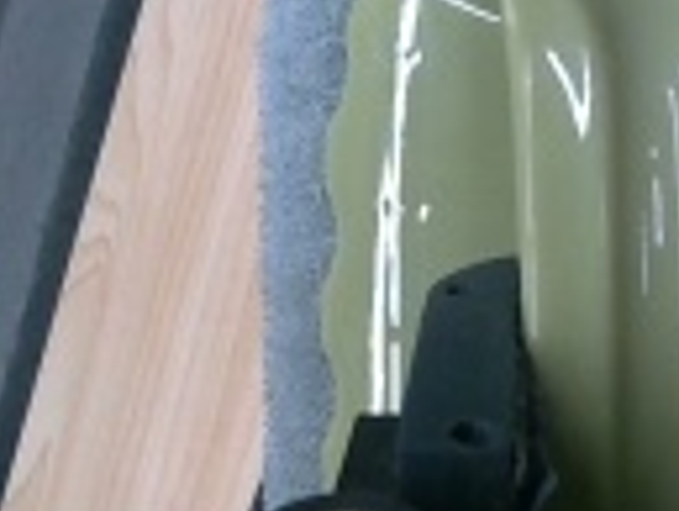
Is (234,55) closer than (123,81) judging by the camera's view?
Yes

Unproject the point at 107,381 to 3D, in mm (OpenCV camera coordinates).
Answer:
(-83, 47, 441)

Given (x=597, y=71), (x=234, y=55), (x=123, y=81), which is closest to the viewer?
(x=597, y=71)

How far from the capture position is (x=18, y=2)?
1.558 metres

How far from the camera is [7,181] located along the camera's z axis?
1.509 meters

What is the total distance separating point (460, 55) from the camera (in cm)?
10.2

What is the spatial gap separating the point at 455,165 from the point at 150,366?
13.21 inches

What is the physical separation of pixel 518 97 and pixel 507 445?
2.9 cm

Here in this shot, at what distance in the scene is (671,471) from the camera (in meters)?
0.086

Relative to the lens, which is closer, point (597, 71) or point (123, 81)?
point (597, 71)

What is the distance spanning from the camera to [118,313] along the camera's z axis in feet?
1.451

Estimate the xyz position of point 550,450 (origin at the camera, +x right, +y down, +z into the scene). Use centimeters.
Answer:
(1.6, 1.5, 8.6)

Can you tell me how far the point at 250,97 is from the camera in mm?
418

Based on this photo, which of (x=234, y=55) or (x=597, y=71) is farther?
(x=234, y=55)

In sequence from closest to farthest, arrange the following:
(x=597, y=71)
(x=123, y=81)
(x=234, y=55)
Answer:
(x=597, y=71), (x=234, y=55), (x=123, y=81)

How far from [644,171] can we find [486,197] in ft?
0.065

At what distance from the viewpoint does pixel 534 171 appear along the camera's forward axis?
89mm

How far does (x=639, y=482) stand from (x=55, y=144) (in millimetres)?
1428

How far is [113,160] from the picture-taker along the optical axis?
0.459m

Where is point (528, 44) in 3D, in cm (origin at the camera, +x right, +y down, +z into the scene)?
(1.5, -1.7, 9.0)

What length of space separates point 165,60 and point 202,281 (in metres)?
0.091

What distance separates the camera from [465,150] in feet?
0.343
